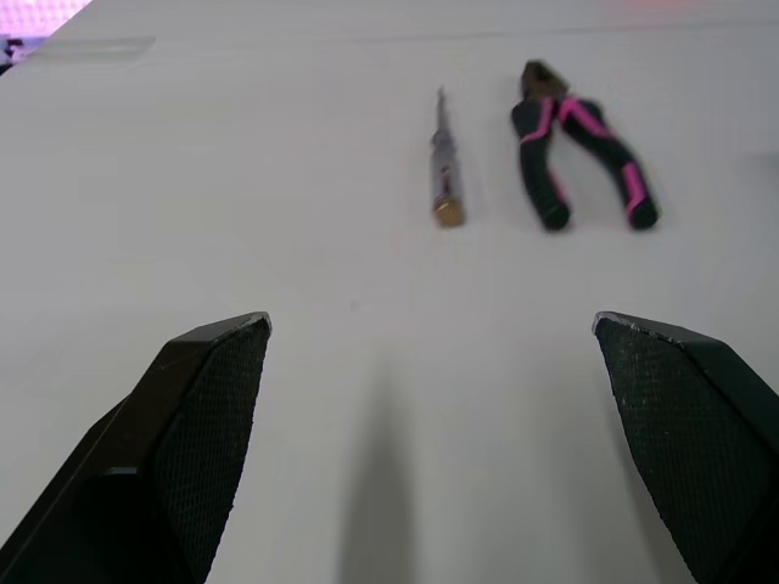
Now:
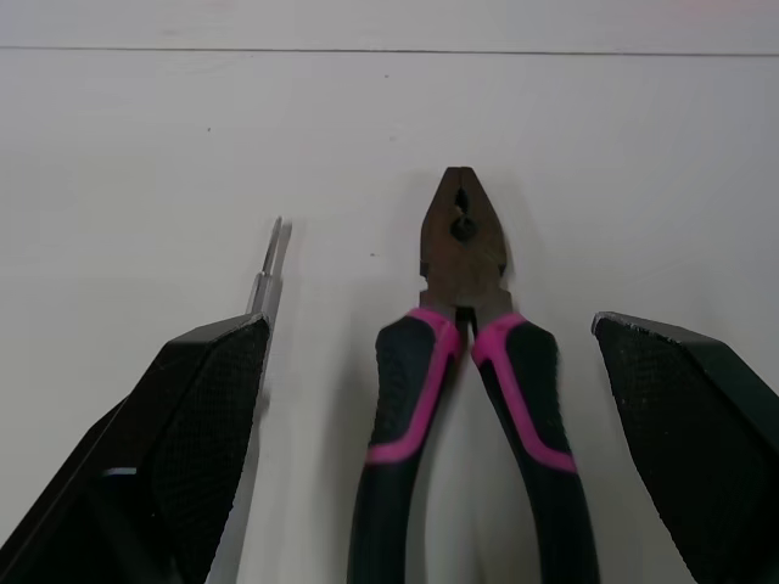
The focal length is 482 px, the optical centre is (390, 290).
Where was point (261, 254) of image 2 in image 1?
[438, 99]
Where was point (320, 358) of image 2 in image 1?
[483, 127]
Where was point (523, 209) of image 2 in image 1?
[571, 81]
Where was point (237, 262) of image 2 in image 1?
[426, 102]
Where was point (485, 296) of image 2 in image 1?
[562, 95]
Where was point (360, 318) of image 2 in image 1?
[498, 115]
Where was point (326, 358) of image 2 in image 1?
[486, 127]
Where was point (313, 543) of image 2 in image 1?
[502, 176]
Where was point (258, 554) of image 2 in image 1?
[478, 179]
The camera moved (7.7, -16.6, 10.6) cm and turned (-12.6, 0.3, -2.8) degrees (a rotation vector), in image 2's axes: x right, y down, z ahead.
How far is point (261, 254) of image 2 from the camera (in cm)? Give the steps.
In image 1: (438, 99)
Lens distortion: small
With the camera's turn undone = (438, 99) rotated by (12.6, -0.3, 2.8) degrees = (454, -35)
Shift in y = -35 - 254 = -289 px
Pixels from centre = -35 - 290 = -325 px
Depth = (focal length · move down - pixels from centre · move ahead) / shift = (482 · (-16.6) - (-325) · 10.6) / (-289) = (-8001.2 - (-3445)) / (-289) = -4556.2 / (-289) = 15.8 cm
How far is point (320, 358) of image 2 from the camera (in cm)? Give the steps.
In image 1: (483, 127)
Lens distortion: small
With the camera's turn undone = (483, 127) rotated by (12.6, -0.3, 2.8) degrees = (502, 3)
Shift in y = 3 - 358 = -355 px
Pixels from centre = 3 - 290 = -287 px
Depth = (focal length · move down - pixels from centre · move ahead) / shift = (482 · (-16.6) - (-287) · 10.6) / (-355) = (-8001.2 - (-3042.2)) / (-355) = -4959 / (-355) = 14.0 cm
